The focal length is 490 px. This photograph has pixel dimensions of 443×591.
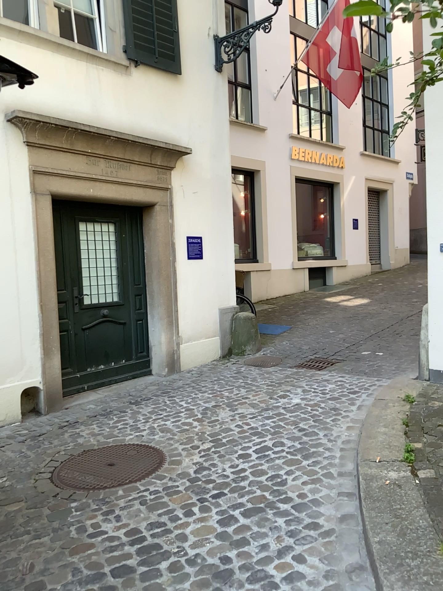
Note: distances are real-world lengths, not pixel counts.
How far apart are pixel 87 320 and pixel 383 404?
9.44ft

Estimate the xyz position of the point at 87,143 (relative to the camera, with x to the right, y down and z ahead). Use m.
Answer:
(-1.29, -1.44, 4.71)

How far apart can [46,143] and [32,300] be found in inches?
55.3

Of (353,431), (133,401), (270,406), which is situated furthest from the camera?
(133,401)

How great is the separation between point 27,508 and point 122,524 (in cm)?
63

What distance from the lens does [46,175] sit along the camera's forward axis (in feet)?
14.5

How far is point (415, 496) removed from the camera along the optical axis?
94.6 inches

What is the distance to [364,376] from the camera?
4.77 metres

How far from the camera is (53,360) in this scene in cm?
448

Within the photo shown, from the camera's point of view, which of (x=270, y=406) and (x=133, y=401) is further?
(x=133, y=401)

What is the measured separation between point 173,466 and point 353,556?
1.34 m

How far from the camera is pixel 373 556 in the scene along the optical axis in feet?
6.57

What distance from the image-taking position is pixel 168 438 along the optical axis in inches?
143

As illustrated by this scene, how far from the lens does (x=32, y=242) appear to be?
4285mm

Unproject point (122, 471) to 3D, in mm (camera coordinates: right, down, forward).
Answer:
(-630, 1114, 3096)

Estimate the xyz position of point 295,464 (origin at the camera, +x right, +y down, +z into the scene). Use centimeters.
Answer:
(45, 105, 304)

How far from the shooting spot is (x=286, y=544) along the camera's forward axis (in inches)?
87.9

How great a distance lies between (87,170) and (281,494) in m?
3.45

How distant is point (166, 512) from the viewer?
8.40 ft

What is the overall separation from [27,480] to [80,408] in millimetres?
1411

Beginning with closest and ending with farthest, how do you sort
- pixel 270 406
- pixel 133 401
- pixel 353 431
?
pixel 353 431
pixel 270 406
pixel 133 401
